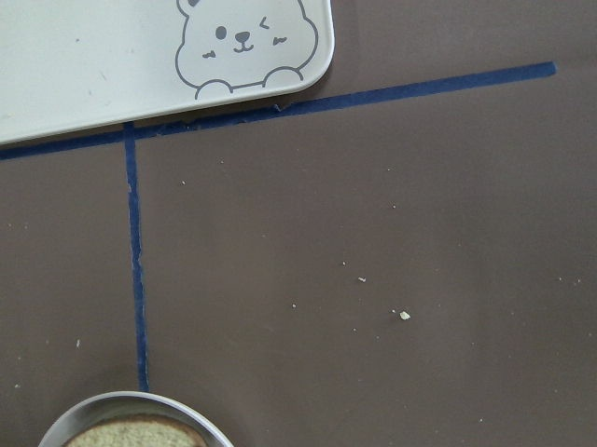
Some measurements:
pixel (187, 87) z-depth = 13.7 inches
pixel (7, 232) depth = 15.1 inches
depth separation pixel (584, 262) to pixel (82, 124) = 2.9 inches
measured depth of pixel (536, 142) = 11.6 inches
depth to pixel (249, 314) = 13.1 inches
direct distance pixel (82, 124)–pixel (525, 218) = 13.8 inches
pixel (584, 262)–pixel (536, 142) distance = 3.4 inches
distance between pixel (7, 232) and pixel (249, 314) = 9.3 inches
